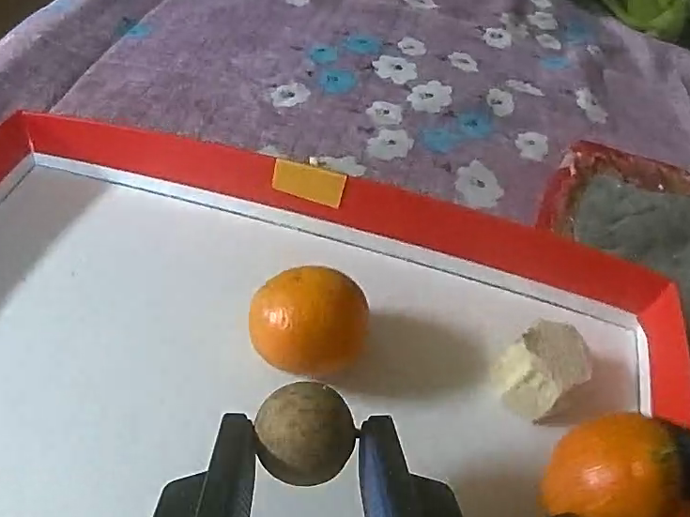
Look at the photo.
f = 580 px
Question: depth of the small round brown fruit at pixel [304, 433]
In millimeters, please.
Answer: 109 millimeters

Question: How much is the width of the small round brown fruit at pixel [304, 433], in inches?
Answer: 0.8 inches

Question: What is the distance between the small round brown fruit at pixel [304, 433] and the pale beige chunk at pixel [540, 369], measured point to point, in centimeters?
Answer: 8.2 centimeters

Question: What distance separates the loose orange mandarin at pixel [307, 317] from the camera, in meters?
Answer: 0.151 meters

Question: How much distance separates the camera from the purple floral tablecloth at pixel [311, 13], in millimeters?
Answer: 310 millimeters

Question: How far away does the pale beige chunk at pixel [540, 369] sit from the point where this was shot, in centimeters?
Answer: 15.5 centimeters

